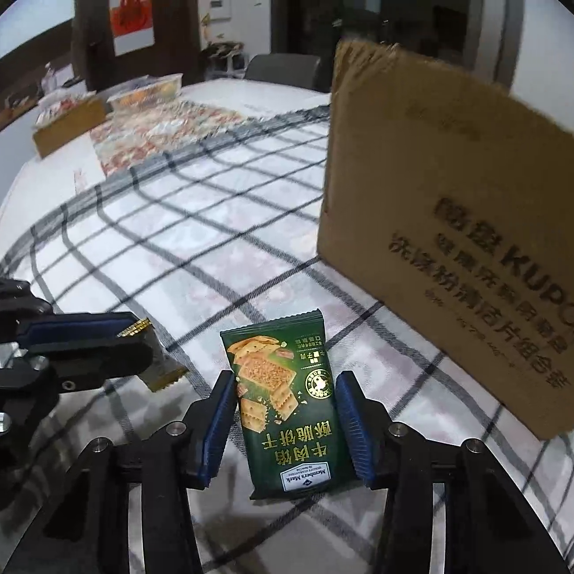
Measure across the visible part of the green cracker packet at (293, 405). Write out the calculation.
Actual span ~ 4.1 cm
Opposite edges: (240, 416), (334, 398)
Span in the image = sqrt((334 - 240)**2 + (416 - 398)**2) = 96 px
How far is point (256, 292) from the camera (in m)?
0.19
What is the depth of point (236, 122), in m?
0.41
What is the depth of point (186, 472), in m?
0.06
